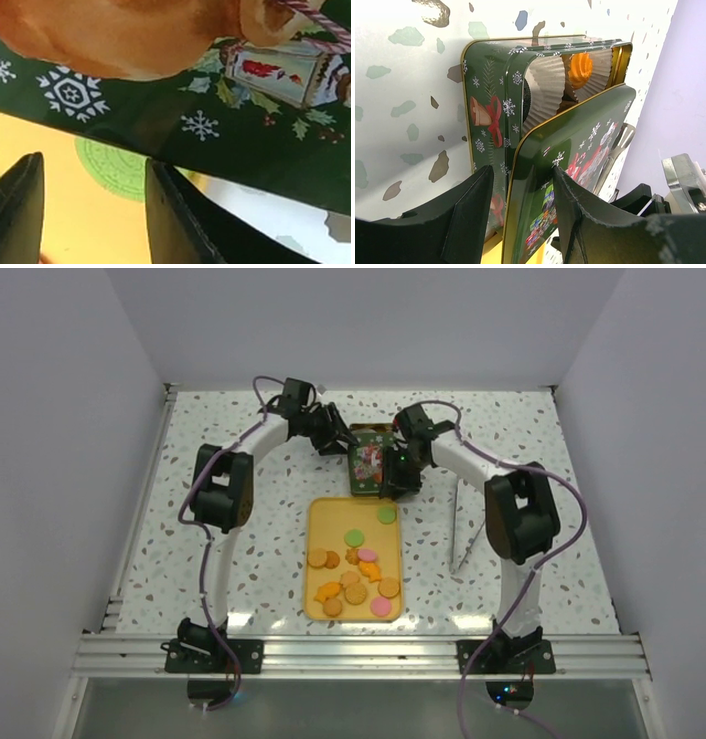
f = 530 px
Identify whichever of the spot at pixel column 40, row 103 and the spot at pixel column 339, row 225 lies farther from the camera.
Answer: the spot at pixel column 339, row 225
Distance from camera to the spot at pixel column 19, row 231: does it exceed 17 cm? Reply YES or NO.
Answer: NO
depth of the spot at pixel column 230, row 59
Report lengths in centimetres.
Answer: 10.2 cm
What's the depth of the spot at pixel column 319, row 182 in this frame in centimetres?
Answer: 11.8 cm
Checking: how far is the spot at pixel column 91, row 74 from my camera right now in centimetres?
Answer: 11.4 cm
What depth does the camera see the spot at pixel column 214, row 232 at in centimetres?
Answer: 9.3 cm
